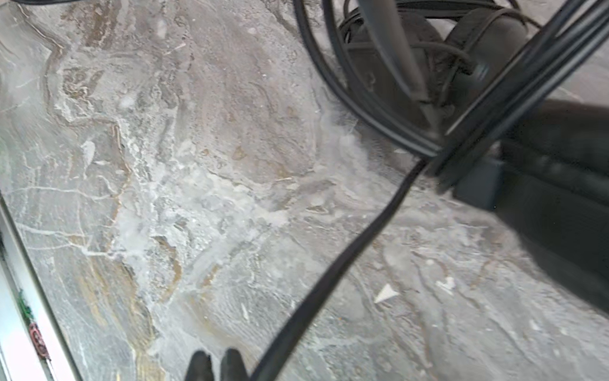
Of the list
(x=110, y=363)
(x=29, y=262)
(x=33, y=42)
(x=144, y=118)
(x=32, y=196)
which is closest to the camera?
(x=110, y=363)

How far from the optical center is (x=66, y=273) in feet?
1.01

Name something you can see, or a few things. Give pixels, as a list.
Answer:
- thin black cable (336,271)

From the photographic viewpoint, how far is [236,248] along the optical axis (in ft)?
1.12

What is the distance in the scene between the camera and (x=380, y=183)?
389mm

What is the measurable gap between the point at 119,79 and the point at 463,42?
0.34m

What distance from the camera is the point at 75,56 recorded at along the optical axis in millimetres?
417

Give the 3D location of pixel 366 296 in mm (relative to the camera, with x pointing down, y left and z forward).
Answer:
(76, -43, 341)

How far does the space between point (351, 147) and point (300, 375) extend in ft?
0.64

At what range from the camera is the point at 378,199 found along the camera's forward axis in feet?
1.25

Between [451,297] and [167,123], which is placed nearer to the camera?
[451,297]

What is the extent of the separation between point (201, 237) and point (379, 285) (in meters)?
0.15

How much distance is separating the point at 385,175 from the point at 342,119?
0.227 feet

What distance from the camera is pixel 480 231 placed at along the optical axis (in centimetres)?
38.0

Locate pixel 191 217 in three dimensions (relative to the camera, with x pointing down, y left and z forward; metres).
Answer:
(0.023, 0.104, 0.347)

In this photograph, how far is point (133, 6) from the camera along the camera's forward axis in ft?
1.52

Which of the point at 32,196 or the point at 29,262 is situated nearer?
the point at 29,262

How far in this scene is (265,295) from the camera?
1.077ft
